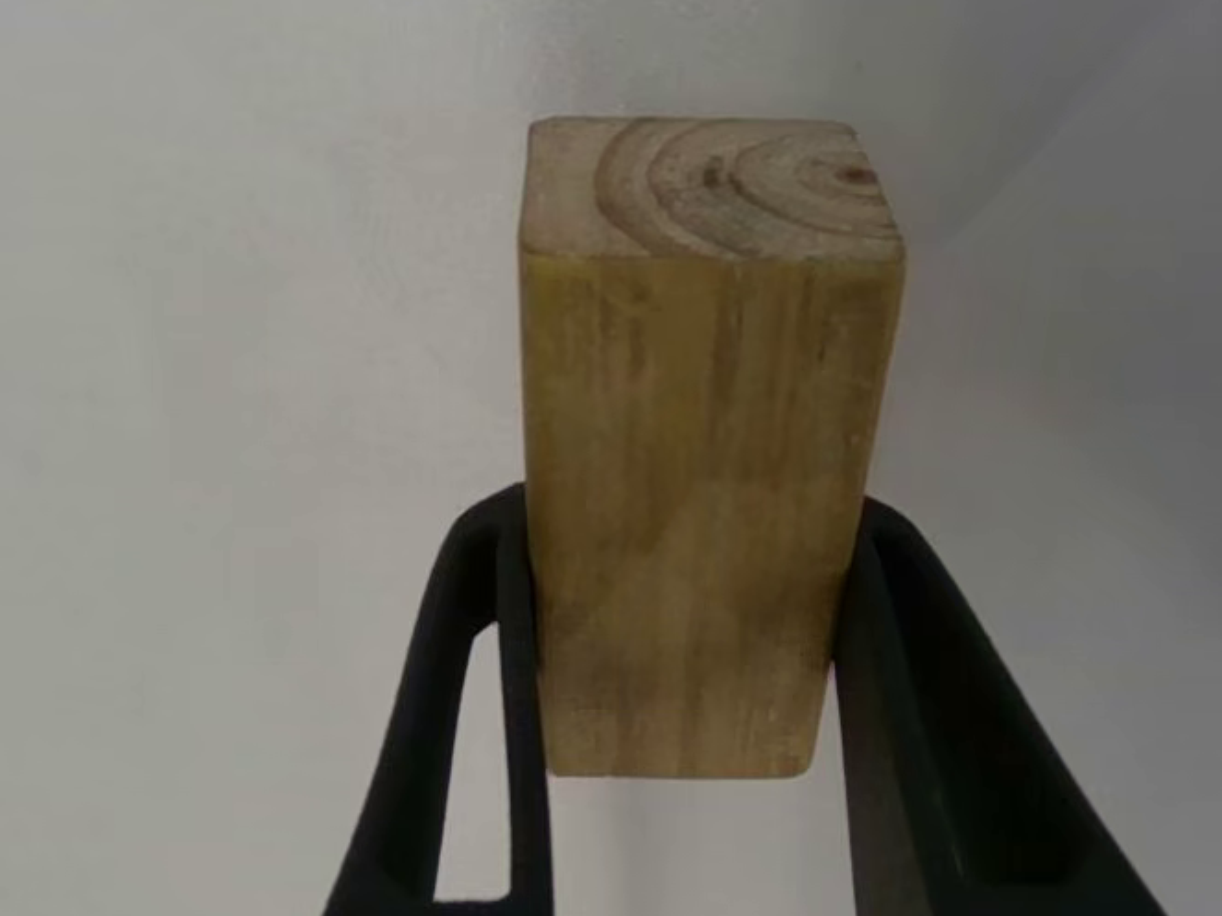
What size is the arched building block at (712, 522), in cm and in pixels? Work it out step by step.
Physical size ≈ 6.3 cm
Edges: (712, 118), (712, 776)
Size in pixels = 776 − 118 = 658 px
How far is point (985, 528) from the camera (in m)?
0.15
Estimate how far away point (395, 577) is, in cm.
17.3
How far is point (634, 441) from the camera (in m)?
0.10
